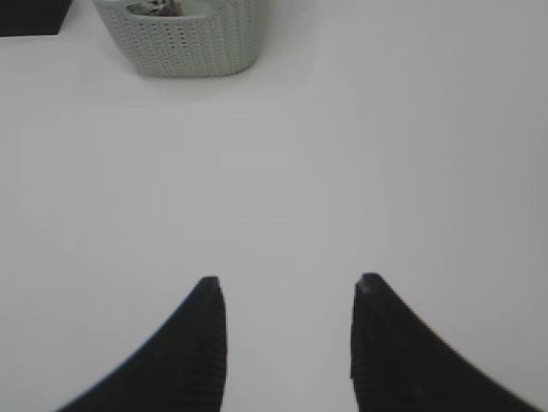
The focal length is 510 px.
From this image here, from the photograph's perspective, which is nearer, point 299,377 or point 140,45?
point 299,377

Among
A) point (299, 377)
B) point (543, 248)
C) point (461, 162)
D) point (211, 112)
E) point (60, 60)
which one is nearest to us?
point (299, 377)

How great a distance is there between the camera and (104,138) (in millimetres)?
456

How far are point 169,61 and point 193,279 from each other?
0.21 m

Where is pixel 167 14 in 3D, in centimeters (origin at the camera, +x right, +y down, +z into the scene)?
(-8.8, -15.9, 42.6)

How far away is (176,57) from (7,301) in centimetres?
23.8

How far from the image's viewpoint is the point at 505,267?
36.1 centimetres

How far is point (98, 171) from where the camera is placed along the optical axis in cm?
43.5

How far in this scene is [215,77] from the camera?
0.49 m

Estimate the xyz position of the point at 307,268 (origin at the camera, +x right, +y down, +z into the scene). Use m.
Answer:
(0.024, 0.045, 0.371)

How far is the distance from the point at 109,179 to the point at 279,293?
0.576ft

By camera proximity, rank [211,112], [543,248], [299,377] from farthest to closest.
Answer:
[211,112]
[543,248]
[299,377]

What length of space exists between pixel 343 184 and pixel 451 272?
0.11m

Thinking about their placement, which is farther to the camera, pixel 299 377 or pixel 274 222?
pixel 274 222

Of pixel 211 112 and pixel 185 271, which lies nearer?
pixel 185 271

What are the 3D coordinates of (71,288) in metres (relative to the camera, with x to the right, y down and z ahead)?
(-0.143, 0.058, 0.376)

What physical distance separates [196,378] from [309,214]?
31.0cm

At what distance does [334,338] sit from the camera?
34.2 centimetres

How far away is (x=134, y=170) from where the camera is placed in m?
0.43

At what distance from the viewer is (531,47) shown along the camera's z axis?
1.585ft

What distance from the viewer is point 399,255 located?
0.37 m

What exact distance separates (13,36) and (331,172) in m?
0.38

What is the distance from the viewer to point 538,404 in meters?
0.31
